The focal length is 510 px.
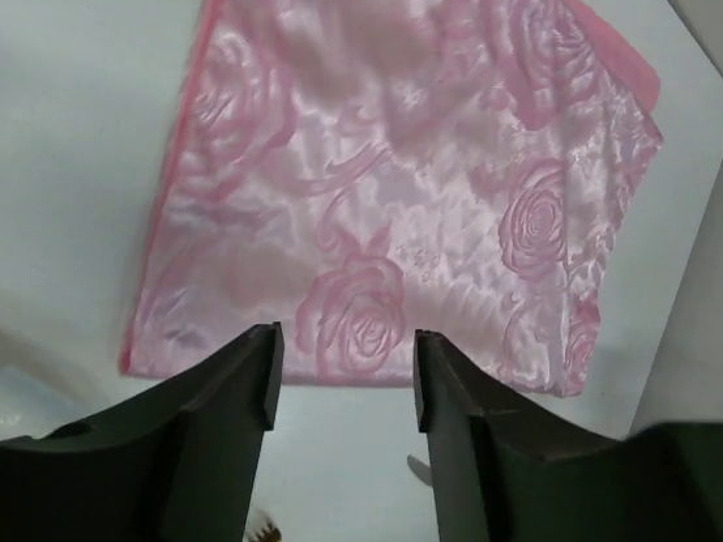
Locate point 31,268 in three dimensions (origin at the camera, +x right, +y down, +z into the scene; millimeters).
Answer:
(-173, -1, 269)

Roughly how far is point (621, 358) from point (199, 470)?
0.792m

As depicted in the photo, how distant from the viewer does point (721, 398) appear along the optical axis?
798 mm

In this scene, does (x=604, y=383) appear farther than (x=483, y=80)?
Yes

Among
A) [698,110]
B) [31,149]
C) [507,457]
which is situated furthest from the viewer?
[698,110]

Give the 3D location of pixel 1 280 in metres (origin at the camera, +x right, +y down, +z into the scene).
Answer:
(-0.185, 0.005, 0.262)

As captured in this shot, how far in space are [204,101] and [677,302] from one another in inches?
34.15

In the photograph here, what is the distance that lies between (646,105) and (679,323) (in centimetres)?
43.4

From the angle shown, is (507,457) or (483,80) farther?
(483,80)

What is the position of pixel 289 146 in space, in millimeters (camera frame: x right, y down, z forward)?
(-47, -81, 336)

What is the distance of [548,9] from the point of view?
17.76 inches

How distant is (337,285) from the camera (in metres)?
0.391

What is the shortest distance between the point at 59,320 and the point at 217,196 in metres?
0.112

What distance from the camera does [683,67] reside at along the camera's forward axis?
64.2 centimetres

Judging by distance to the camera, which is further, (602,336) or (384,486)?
(602,336)

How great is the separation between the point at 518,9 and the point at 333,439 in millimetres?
392

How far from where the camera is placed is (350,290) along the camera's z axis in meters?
0.400

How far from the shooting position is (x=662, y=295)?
2.584ft

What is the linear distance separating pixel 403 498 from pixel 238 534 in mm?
443

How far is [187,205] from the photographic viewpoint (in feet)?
0.996

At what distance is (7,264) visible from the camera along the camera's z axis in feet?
0.858

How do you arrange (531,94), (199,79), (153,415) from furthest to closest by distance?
(531,94) → (199,79) → (153,415)

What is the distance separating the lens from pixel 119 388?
1.015 feet
